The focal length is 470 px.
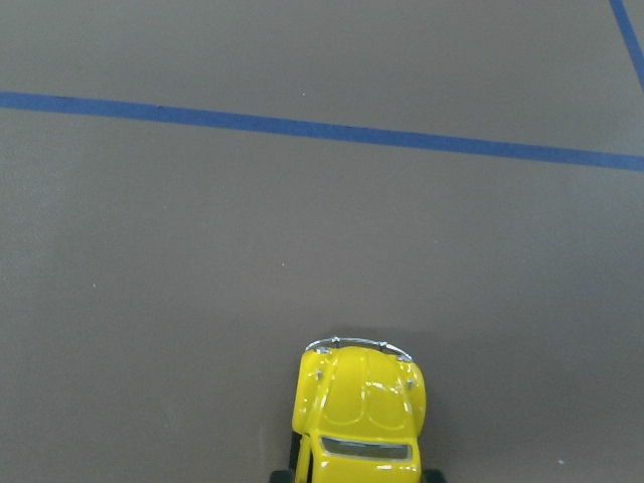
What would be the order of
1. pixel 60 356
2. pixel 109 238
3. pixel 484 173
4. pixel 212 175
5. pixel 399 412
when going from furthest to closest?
pixel 484 173 > pixel 212 175 > pixel 109 238 > pixel 60 356 > pixel 399 412

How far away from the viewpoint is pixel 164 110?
0.23m

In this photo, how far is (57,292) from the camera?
19.0cm

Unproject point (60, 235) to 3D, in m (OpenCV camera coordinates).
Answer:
(-0.112, -0.003, 0.200)

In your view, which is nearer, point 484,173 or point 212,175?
point 212,175

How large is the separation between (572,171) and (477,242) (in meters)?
0.08

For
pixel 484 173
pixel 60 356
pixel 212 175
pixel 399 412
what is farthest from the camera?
pixel 484 173

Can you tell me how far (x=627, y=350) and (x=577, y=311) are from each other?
1.11 inches

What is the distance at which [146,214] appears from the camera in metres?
0.21

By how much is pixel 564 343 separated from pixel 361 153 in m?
0.13

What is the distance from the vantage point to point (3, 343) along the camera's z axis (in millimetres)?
179

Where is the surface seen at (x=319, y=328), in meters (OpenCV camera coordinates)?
(-0.001, 0.036, 0.200)

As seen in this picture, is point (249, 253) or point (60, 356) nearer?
point (60, 356)

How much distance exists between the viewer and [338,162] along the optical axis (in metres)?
0.24

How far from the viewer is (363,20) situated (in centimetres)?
28.3

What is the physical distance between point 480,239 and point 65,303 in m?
0.19

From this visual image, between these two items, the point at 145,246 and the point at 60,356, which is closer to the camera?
the point at 60,356

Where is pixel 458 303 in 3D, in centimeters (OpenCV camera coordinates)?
(6.3, 2.8, 21.4)

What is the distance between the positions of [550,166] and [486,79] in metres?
0.07

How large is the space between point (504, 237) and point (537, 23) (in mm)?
167

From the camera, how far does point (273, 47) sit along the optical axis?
26.2 centimetres

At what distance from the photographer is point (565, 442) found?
0.20m

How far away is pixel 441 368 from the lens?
0.658 feet
